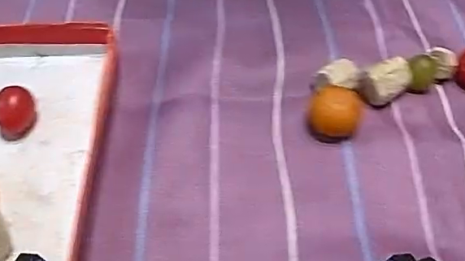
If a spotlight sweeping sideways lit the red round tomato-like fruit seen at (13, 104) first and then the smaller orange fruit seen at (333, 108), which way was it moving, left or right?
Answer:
right
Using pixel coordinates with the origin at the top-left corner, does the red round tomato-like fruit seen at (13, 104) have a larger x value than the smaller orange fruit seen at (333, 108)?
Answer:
no
